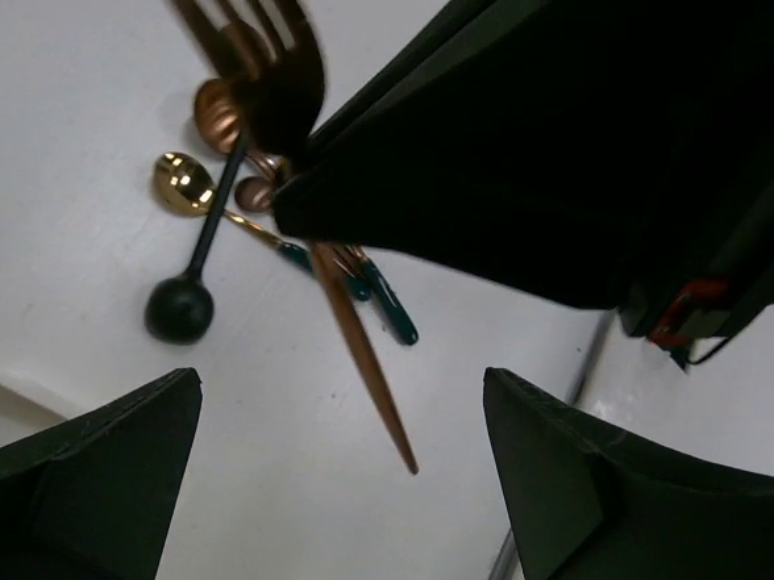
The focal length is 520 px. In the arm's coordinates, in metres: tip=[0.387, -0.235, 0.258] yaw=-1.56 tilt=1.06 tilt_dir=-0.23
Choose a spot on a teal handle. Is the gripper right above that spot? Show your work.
Teal handle: pixel (396, 314)
Going straight down, the gripper lands at: (218, 384)
Error right in the image ≈ 0.140 m
Error up in the image ≈ 0.055 m
Image right, in the arm's axes = (cos(yaw), sin(yaw)) = (cos(-1.56), sin(-1.56)) = (0.011, -1.000)
Image up, in the arm's axes = (-sin(yaw), cos(yaw)) = (1.000, 0.011)
Move = error right × image right + error up × image up = 0.140 × (0.011, -1.000) + 0.055 × (1.000, 0.011) = (0.057, -0.139) m
Goal = tip + move = (0.387, -0.235) + (0.057, -0.139) = (0.444, -0.374) m
Length of the move = √(0.057² + (-0.139)²) = 0.150 m
Lined up (within 0.02 m)? 0.150 ≥ 0.02, so no
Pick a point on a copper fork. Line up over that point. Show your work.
Copper fork: pixel (277, 88)
Going straight down, the gripper lands at: (218, 384)
Error right in the image ≈ -0.031 m (measured parallel to the ground, though from here the point appears right of the landing spot)
Error up in the image ≈ 0.054 m
Image right, in the arm's axes = (cos(yaw), sin(yaw)) = (cos(-1.56), sin(-1.56)) = (0.011, -1.000)
Image up, in the arm's axes = (-sin(yaw), cos(yaw)) = (1.000, 0.011)
Move = error right × image right + error up × image up = -0.031 × (0.011, -1.000) + 0.054 × (1.000, 0.011) = (0.054, 0.032) m
Goal = tip + move = (0.387, -0.235) + (0.054, 0.032) = (0.441, -0.203) m
Length of the move = √(0.054² + 0.032²) = 0.063 m
Lined up before moving (within 0.02 m)? 0.063 ≥ 0.02, so no
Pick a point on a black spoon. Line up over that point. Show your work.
Black spoon: pixel (179, 308)
Going straight down, the gripper lands at: (218, 384)
Error right in the image ≈ -0.029 m
Error up in the image ≈ 0.049 m
Image right, in the arm's axes = (cos(yaw), sin(yaw)) = (cos(-1.56), sin(-1.56)) = (0.011, -1.000)
Image up, in the arm's axes = (-sin(yaw), cos(yaw)) = (1.000, 0.011)
Move = error right × image right + error up × image up = -0.029 × (0.011, -1.000) + 0.049 × (1.000, 0.011) = (0.049, 0.030) m
Goal = tip + move = (0.387, -0.235) + (0.049, 0.030) = (0.436, -0.205) m
Length of the move = √(0.049² + 0.030²) = 0.057 m
Lined up before moving (within 0.02 m)? 0.057 ≥ 0.02, so no
